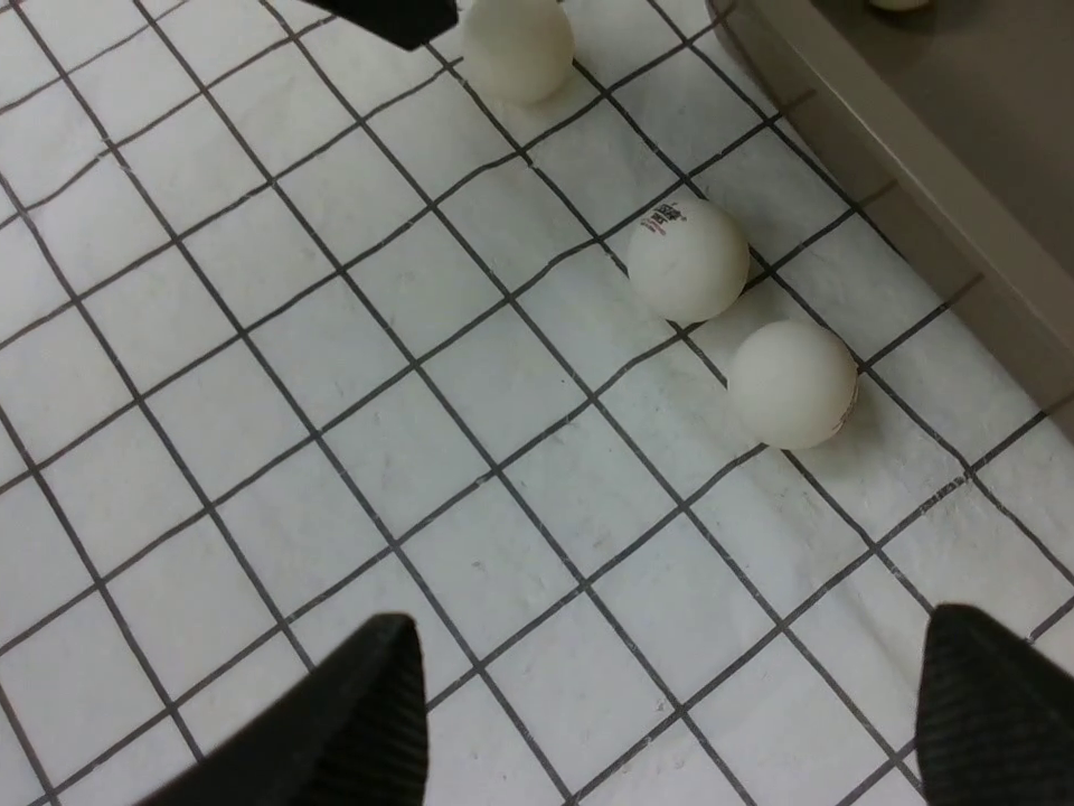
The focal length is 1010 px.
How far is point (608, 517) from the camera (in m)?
0.322
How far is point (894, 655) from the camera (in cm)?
30.2
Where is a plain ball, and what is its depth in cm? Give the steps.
Pixel: (790, 371)
Opposite edges: (735, 356), (849, 413)
Size in the image = sqrt((849 - 735)^2 + (413 - 356)^2) = 127 px
Physical size: about 3.9 cm
Distance from the camera = focal length * physical size / size in the image = 1010 * 3.9 / 127 = 31.0 cm
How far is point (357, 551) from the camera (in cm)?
32.1
